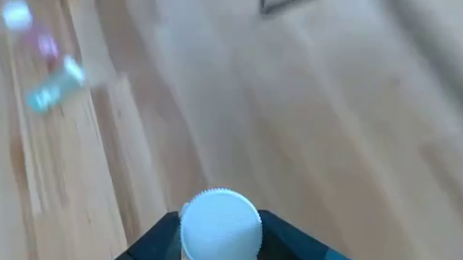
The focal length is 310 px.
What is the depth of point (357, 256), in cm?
24.2
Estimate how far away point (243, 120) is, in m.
0.295
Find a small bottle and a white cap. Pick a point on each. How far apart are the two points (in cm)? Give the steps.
Small bottle: at (64, 81), depth ≈ 33.6 cm
White cap: at (220, 229), depth ≈ 9.3 cm
Difference across the image ≈ 18.8 cm
Depth difference = 33.6 - 9.3 = 24.3 cm
Distance = √(difference across the image² + depth difference²) = √(18.8² + 24.3²) = 30.7 cm
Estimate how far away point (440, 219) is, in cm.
23.9
